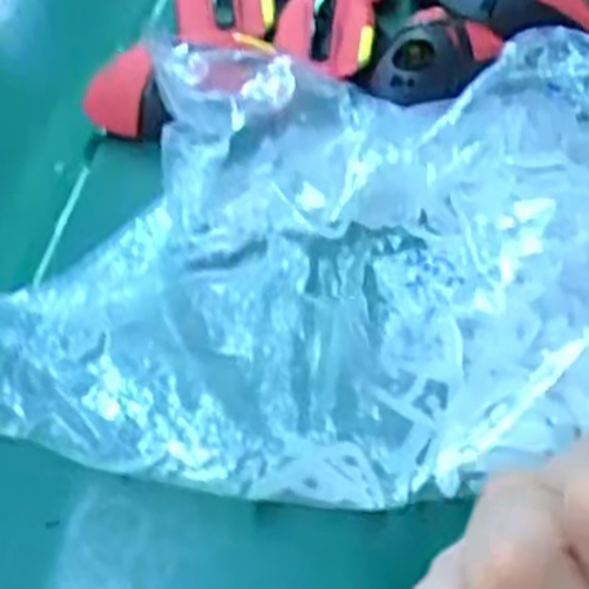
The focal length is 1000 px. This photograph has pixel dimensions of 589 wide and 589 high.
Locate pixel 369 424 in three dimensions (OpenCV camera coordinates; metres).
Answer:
(0.031, 0.054, 0.407)

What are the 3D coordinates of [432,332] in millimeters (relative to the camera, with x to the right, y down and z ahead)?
(61, 17, 440)

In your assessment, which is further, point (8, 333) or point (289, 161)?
point (289, 161)

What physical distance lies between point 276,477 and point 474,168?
207 mm

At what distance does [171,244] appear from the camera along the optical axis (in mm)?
475

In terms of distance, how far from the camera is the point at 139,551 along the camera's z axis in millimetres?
365

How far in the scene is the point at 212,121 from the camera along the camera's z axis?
0.504 m

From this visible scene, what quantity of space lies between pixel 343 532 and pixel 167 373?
0.347ft

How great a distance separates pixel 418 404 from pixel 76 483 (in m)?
0.142

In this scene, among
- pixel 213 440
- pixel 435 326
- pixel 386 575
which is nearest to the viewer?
pixel 386 575

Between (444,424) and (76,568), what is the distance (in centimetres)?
15.3

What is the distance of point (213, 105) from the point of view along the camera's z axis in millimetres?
502

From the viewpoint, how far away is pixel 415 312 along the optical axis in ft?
1.455

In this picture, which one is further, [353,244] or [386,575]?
[353,244]

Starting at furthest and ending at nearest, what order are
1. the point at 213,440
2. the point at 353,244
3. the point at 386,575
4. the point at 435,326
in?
the point at 353,244, the point at 435,326, the point at 213,440, the point at 386,575

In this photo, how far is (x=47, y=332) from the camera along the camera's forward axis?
16.14 inches

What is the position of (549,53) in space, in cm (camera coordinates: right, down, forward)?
(14.2, -13.3, 55.7)

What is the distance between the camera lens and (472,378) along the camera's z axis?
41.9cm

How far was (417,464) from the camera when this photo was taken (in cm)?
38.6

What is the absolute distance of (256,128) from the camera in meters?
0.502

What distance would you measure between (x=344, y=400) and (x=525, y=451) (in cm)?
7.9

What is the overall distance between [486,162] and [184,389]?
20.7cm

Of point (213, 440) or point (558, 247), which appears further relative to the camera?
point (558, 247)
